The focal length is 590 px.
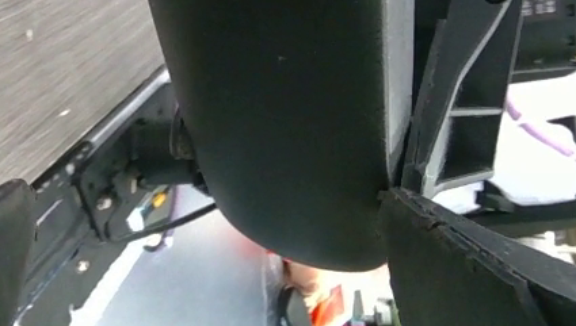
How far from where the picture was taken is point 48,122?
430 mm

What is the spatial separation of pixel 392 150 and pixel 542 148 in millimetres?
349

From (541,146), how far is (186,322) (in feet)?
1.307

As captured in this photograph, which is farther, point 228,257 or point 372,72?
point 228,257

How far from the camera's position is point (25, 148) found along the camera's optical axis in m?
0.405

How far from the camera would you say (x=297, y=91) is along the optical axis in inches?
5.42

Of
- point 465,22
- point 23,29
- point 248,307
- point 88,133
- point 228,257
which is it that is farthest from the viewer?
point 248,307

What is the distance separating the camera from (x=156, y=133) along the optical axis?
20.59 inches

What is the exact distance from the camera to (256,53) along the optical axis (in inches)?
5.17

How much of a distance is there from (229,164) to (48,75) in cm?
32.3

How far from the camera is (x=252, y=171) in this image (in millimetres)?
163

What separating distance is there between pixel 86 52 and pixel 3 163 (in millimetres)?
137

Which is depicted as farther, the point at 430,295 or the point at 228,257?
the point at 228,257

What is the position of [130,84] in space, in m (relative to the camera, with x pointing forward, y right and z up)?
(0.548, -0.152, 0.076)

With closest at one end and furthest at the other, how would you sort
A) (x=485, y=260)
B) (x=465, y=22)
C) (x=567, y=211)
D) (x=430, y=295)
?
(x=485, y=260) < (x=430, y=295) < (x=465, y=22) < (x=567, y=211)

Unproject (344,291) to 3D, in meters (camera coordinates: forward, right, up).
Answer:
(1.076, 0.096, -0.226)

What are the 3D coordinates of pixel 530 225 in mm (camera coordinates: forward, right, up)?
(525, 202, -51)

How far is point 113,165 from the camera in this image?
1.640 feet

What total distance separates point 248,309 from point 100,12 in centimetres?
48.3

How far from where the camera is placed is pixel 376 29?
12.2 centimetres

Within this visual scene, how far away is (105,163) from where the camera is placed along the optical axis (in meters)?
0.488

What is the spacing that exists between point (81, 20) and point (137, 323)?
11.10 inches
